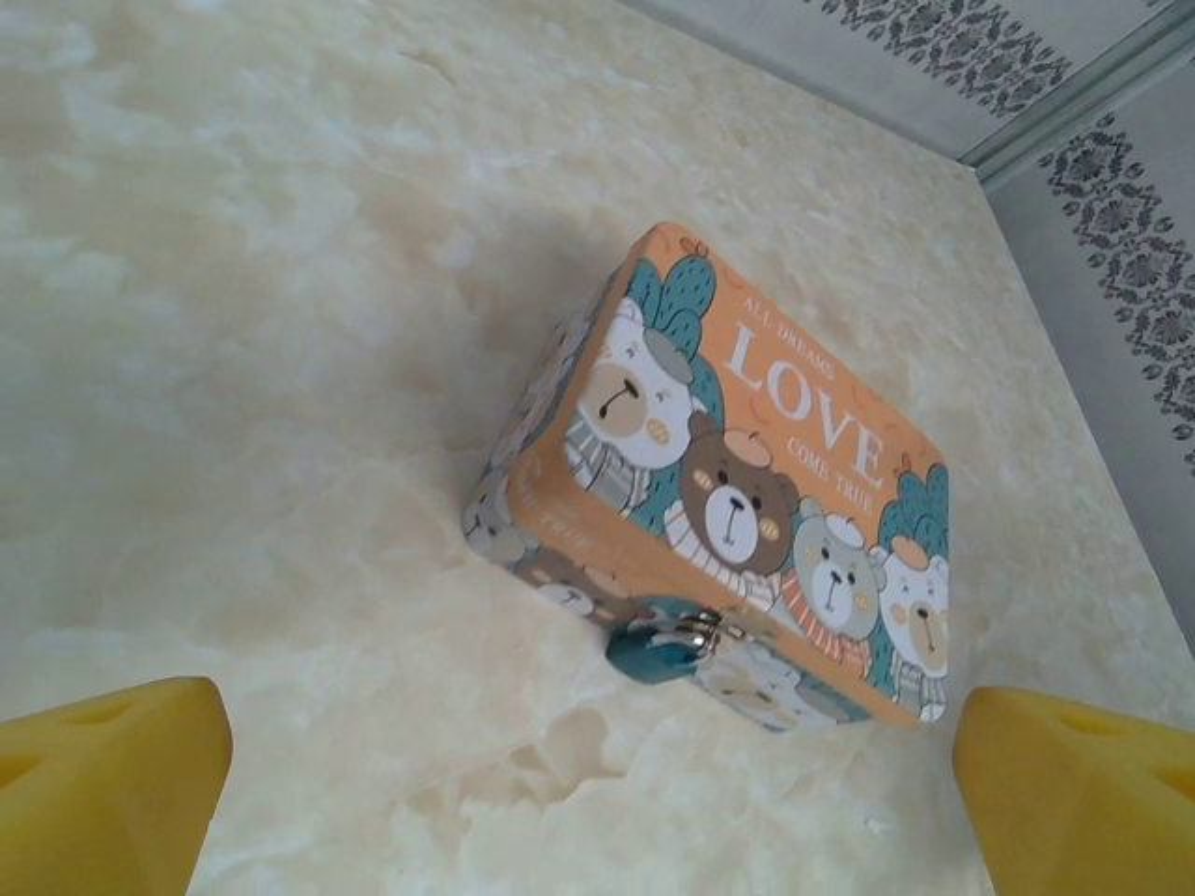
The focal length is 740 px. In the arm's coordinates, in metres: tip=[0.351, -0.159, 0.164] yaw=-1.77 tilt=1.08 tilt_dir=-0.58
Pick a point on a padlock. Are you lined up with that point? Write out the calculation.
Padlock: at (658, 646)
Going straight down, the gripper lands at: (283, 793)
Gap right in the image ≈ 0.111 m
Gap up in the image ≈ 0.051 m
Image right, in the arm's axes = (cos(yaw), sin(yaw)) = (cos(-1.77), sin(-1.77)) = (-0.198, -0.980)
Image up, in the arm's axes = (-sin(yaw), cos(yaw)) = (0.980, -0.198)
Move = gap right * image right + gap up * image up = 0.111 * (-0.198, -0.980) + 0.051 * (0.980, -0.198) = (0.028, -0.119) m
Goal = tip + move = (0.351, -0.159) + (0.028, -0.119) = (0.379, -0.278) m
Distance to move = sqrt(0.028^2 + (-0.119)^2) = 0.122 m
Lined up (within 0.02 m)? 0.122 >= 0.02, so no
